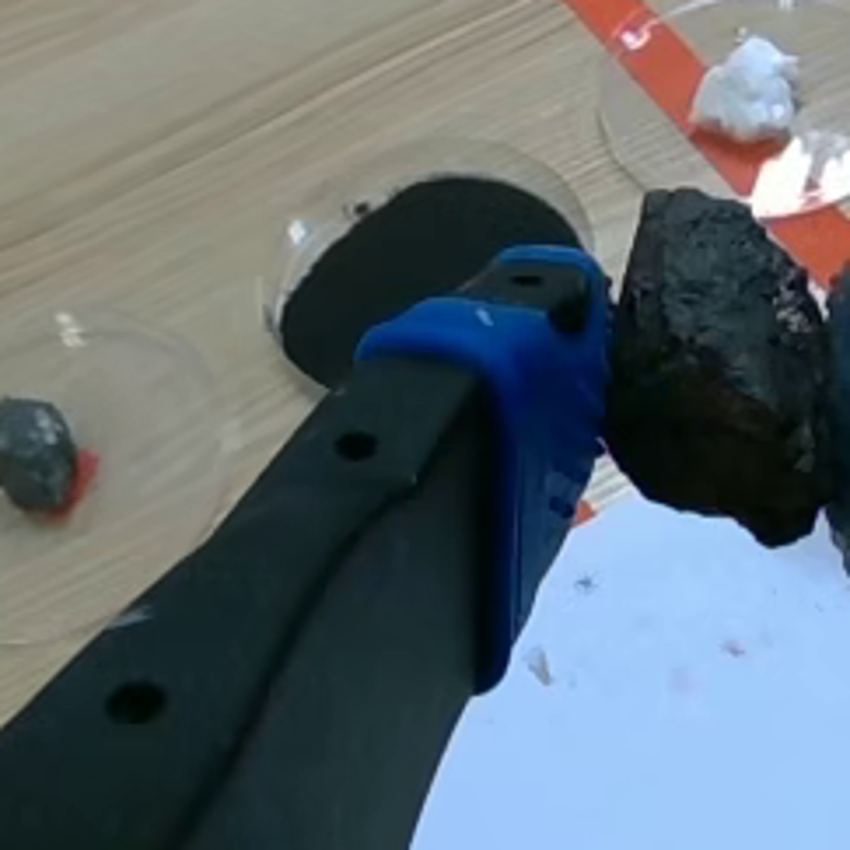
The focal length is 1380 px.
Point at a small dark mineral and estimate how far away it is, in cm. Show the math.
Pixel: (715, 330)
Edges: (613, 367), (827, 367)
Apparent size = 827 - 613 = 214 px
True size ≈ 2.0 cm
Depth = focal length * true size / apparent size = 1380 * 2.0 / 214 = 12.9 cm
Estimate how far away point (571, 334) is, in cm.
12.5
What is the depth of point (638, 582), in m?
0.302
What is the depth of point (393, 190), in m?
0.375
